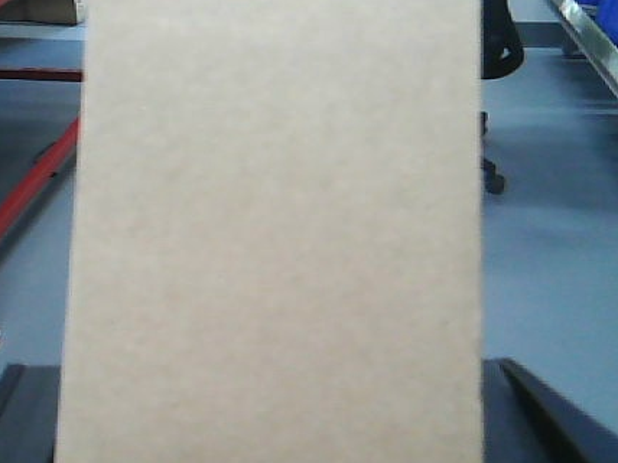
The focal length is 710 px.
camera range to point [81, 328]: 7.6 cm
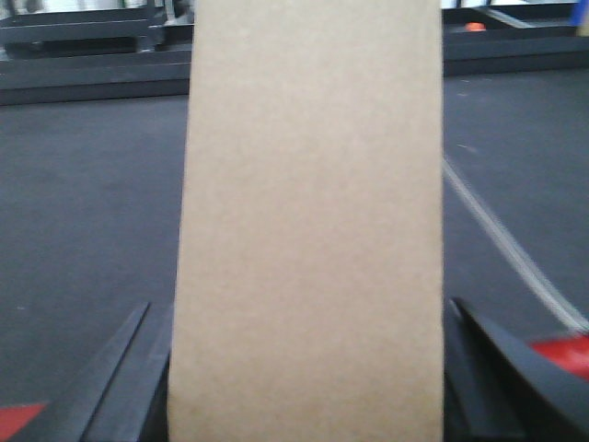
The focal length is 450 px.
camera range to the cardboard box at [313, 222]: 8.5 cm
